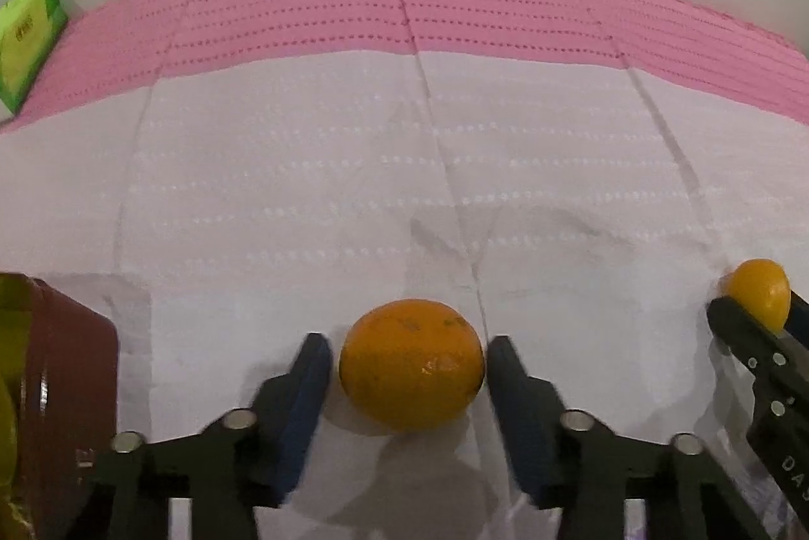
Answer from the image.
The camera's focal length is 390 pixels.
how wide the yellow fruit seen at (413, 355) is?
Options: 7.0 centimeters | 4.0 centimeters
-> 4.0 centimeters
